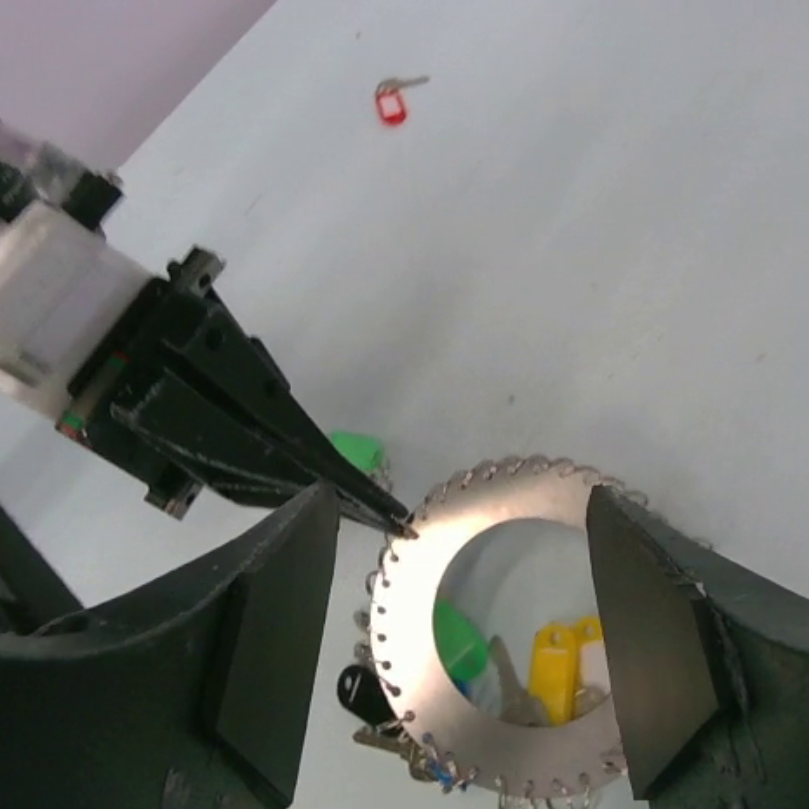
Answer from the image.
From the lens, the yellow tag at (x=554, y=668) is about 29.8 centimetres away.
A gripper closing on the yellow tag at (x=554, y=668) needs an opening of about 2.0 centimetres.
From where the picture was taken, the silver key at (x=522, y=708) is about 29.7 centimetres away.
The actual length of the yellow tag at (x=554, y=668) is close to 4.0 centimetres.
As the crow flies, the yellow tag at (x=554, y=668) to the silver key at (x=522, y=708) is 2.2 centimetres.
